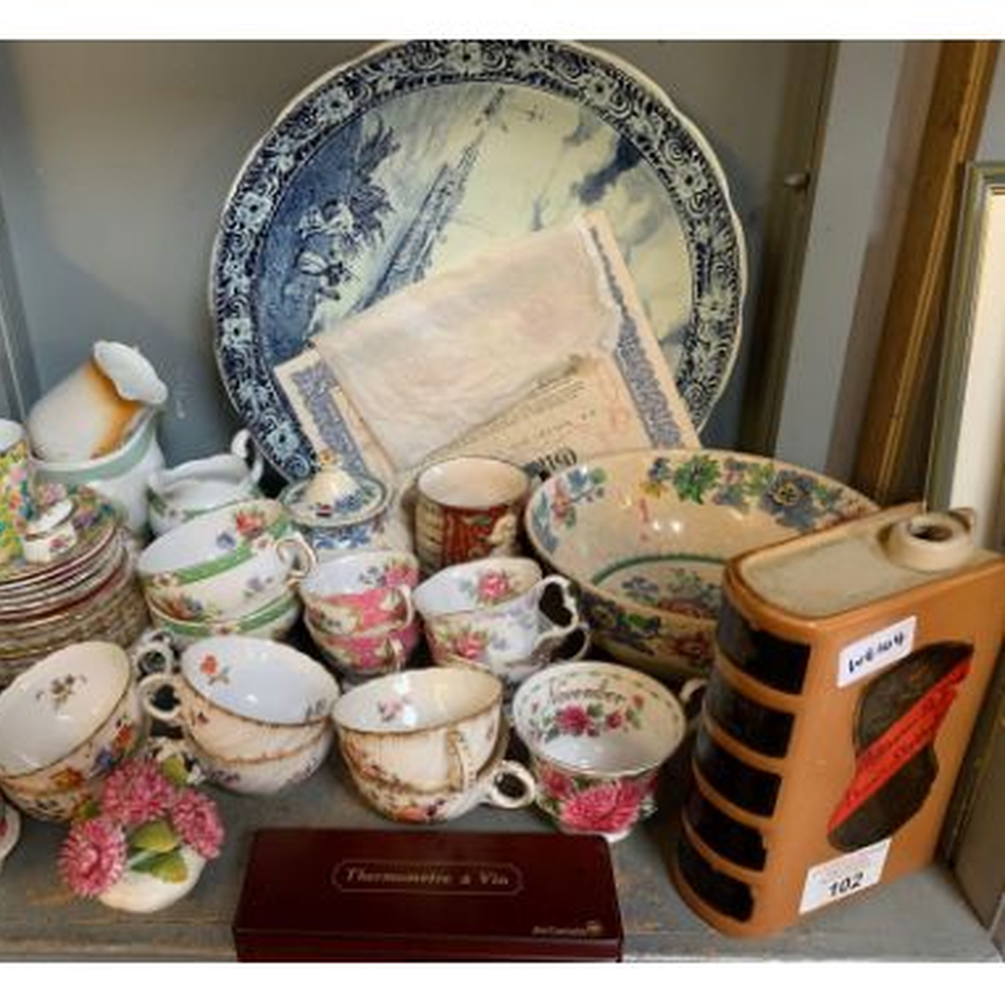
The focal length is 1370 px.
Operator: Can you estimate how wide the large blue and white delft plate at (464, 190) actually is?
A. 19.9 cm
B. 11.4 cm
C. 34.9 cm
D. 61.1 cm
Robot: C. 34.9 cm
Operator: How wide does the pink rose teacup at (598, 743) measure?
A. 32.2 cm
B. 18.4 cm
C. 10.5 cm
D. 6.0 cm
Robot: C. 10.5 cm
Operator: Estimate the floral pattern bowl at (672, 540)'s real width, not how big it looks in the image.
A. 21.2 cm
B. 10.0 cm
C. 45.0 cm
Robot: A. 21.2 cm
Operator: The red wooden box at (427, 898) — real length?
A. 19.7 cm
B. 12.1 cm
Robot: A. 19.7 cm
